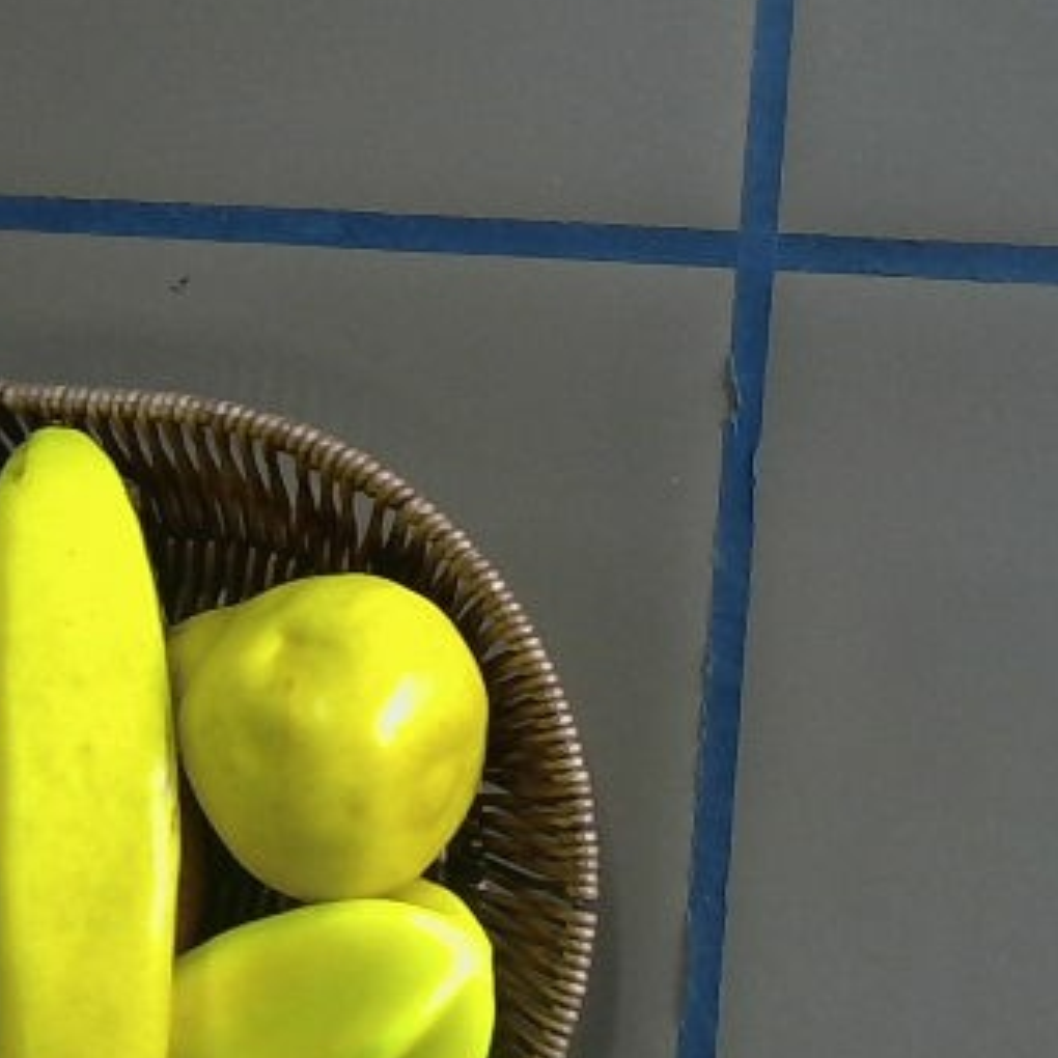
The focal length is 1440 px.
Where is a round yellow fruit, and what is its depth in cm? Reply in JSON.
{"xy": [328, 726], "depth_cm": 30.6}
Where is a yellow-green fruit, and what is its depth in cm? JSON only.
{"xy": [328, 1047], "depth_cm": 31.4}
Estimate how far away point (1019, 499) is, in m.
0.374
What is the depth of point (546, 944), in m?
0.349
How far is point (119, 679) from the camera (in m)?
0.311
